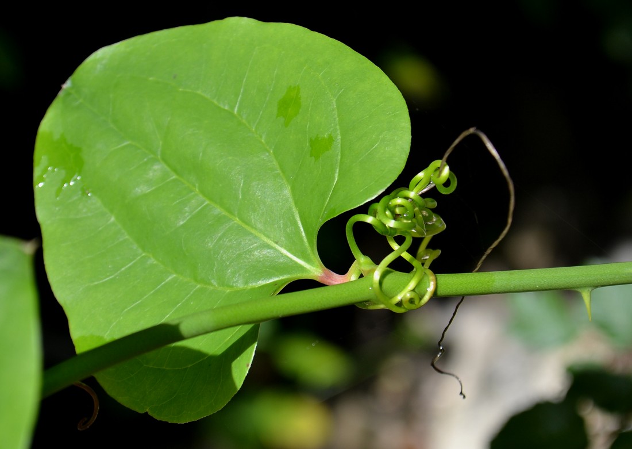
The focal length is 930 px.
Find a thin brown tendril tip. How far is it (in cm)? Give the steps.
Position in the image: (489, 249)
Opposite edges: (459, 393), (491, 143)
Size in the image = √((491 − 459)² + (393 − 143)²) = 252 px
True size ≈ 4.6 cm
Depth = focal length × true size / size in the image = 930 × 4.6 / 252 = 17.0 cm
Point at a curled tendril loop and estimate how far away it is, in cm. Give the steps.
Position in the image: (407, 226)
Opposite edges: (380, 308), (432, 162)
Size in the image = √((432 − 380)² + (308 − 162)²) = 155 px
True size ≈ 2.9 cm
Depth = focal length × true size / size in the image = 930 × 2.9 / 155 = 17.4 cm
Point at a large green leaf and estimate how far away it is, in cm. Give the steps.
Position in the image: (204, 188)
Opposite edges: (78, 349), (322, 37)
Size in the image = √((322 − 78)² + (349 − 37)²) = 396 px
True size ≈ 7.6 cm
Depth = focal length × true size / size in the image = 930 × 7.6 / 396 = 17.8 cm
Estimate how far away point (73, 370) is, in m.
0.14
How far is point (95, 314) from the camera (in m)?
0.18
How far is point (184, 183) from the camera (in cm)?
18.1
